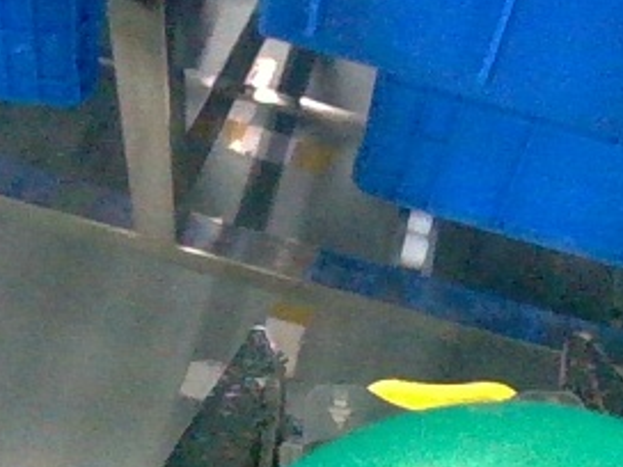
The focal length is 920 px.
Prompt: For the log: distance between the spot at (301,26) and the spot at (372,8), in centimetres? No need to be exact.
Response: About 3 centimetres.

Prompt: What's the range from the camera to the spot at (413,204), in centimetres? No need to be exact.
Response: About 86 centimetres.

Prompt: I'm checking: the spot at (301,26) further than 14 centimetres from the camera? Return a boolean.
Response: True

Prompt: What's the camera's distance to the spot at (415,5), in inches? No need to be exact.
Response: About 12 inches.

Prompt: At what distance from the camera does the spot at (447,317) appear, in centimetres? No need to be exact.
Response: About 81 centimetres.

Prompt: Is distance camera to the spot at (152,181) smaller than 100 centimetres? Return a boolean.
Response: True

